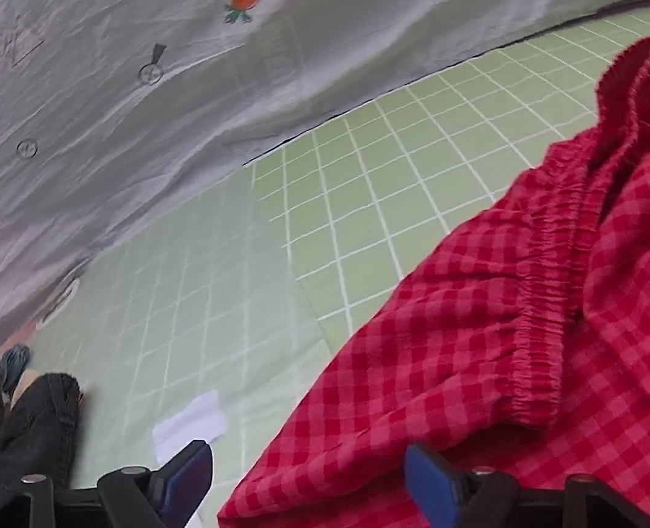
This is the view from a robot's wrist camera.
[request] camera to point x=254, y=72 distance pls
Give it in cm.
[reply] 47.8 cm.
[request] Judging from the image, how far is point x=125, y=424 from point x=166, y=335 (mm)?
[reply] 83 mm.
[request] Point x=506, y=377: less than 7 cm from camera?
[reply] No.
